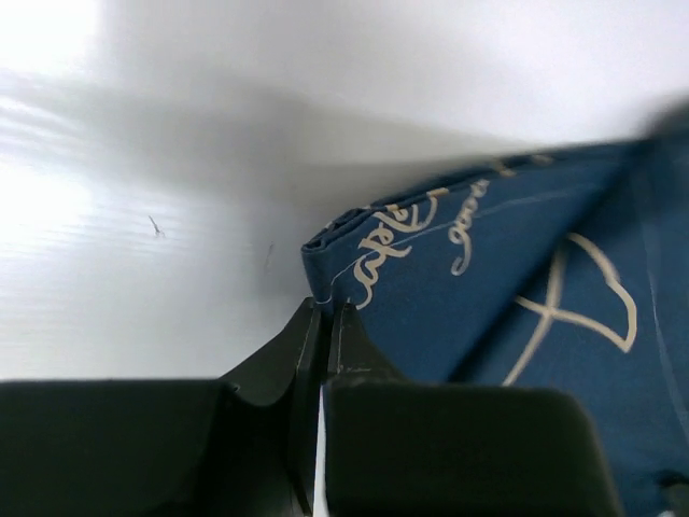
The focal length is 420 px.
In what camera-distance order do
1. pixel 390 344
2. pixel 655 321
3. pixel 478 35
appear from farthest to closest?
pixel 655 321 > pixel 390 344 > pixel 478 35

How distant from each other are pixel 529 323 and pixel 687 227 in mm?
93

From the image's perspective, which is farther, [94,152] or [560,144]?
[560,144]

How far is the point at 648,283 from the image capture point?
226mm

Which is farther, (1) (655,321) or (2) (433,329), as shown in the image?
(1) (655,321)

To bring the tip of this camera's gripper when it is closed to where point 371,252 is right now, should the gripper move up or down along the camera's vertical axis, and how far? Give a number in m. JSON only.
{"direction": "up", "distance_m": 0.021}

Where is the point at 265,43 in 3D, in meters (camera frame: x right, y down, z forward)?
(-0.024, -0.066, 0.127)

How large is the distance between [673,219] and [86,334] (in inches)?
10.87

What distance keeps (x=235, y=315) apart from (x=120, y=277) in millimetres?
49

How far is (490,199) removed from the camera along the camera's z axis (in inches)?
7.26

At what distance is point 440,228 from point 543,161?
60 mm

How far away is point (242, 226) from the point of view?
161 millimetres

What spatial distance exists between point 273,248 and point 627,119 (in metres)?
0.177

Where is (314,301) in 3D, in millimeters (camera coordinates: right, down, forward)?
(-10, 13, 145)

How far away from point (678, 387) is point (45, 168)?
0.337 m

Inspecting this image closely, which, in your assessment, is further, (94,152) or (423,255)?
(423,255)

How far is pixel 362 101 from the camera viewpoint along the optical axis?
0.148 metres

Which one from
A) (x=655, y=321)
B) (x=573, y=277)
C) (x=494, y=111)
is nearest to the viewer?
(x=494, y=111)

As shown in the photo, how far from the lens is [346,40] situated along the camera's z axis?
135mm

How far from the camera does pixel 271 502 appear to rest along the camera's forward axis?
0.068 meters

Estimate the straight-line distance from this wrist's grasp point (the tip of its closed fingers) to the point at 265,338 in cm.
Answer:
6.2

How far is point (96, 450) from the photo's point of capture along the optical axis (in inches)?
1.23

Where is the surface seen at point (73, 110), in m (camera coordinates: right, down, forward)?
(-0.078, -0.044, 0.120)

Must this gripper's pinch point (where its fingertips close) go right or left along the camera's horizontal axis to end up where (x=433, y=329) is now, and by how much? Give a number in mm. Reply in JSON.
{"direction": "right", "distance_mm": 48}

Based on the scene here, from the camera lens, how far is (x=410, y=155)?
16.9 cm

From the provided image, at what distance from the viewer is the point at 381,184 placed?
0.563 ft

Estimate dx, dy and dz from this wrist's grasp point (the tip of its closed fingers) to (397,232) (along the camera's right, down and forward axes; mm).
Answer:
(28, -29, 25)
